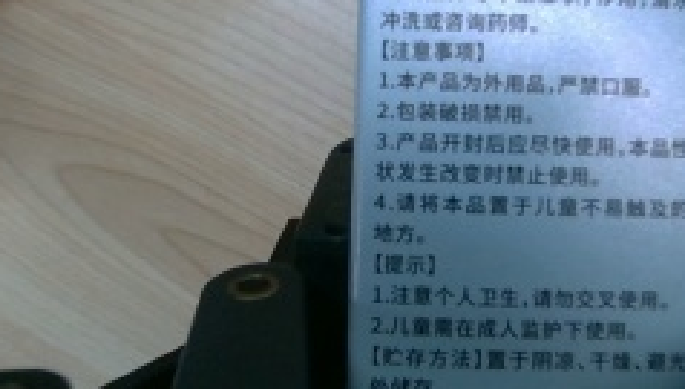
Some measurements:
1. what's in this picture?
a close-up of a pale package printed with dark chinese text, next to some black gripper parts over a light wood-grain surface.
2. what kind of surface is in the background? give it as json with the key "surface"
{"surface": "light wood-grain"}
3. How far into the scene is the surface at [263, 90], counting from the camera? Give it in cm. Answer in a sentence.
The surface at [263, 90] is at a depth of 20.5 cm.
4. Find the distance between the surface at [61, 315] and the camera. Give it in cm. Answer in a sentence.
The surface at [61, 315] is at a depth of 21.2 cm.
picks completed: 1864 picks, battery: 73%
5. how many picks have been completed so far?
1864 picks
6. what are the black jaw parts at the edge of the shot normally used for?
they're used for gripping and holding things.
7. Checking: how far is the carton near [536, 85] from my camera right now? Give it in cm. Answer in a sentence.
The depth at the carton near [536, 85] is 6.8 cm.
